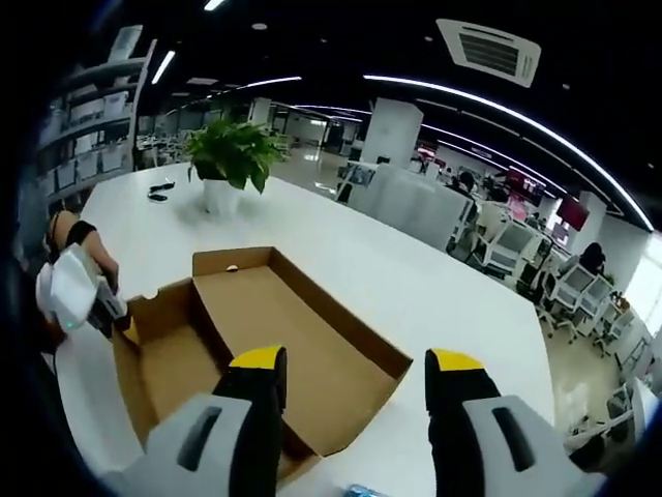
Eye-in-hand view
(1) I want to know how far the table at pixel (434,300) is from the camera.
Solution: 52.7 centimetres.
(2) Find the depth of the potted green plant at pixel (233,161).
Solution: 55.8 centimetres.
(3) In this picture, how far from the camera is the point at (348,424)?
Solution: 17.1 centimetres.
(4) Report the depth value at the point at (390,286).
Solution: 54.1 centimetres.
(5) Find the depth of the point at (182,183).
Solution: 86.0 centimetres.
